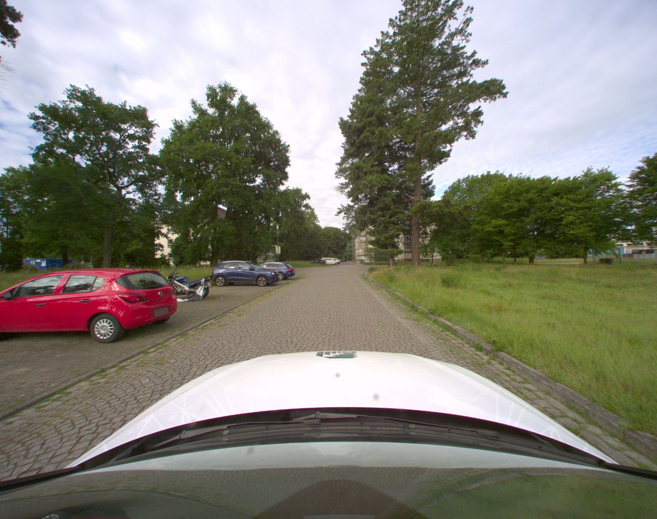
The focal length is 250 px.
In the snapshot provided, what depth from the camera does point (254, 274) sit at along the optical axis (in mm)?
15273

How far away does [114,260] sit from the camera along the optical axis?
3191 cm

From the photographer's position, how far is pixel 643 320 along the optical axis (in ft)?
17.5

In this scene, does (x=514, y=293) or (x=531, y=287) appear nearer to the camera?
(x=514, y=293)

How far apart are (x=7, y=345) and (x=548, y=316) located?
37.3 feet

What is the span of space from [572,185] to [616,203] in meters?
4.14

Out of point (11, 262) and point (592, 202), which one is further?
point (11, 262)

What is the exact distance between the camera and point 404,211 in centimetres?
2688

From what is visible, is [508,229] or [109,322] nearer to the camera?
[109,322]

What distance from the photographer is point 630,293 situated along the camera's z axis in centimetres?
854

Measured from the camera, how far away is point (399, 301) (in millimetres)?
9404

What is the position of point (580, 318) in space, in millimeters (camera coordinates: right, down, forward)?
(5502, 1316, 5460)

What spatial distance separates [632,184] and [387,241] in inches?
795

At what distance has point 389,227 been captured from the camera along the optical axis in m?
26.4

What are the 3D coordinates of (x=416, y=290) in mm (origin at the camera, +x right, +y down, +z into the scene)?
(3425, 1324, 10152)

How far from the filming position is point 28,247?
3570cm

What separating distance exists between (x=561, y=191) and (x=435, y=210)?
1768 centimetres

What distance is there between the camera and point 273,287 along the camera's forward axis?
1486cm

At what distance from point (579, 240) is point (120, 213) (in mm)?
50210

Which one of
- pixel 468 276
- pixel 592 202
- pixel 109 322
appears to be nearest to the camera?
pixel 109 322

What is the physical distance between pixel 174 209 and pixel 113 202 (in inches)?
190

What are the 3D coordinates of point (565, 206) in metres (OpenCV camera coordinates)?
(23.73, -5.25, 25.16)

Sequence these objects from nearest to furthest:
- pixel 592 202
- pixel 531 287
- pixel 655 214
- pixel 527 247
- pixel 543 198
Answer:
pixel 531 287
pixel 655 214
pixel 592 202
pixel 527 247
pixel 543 198
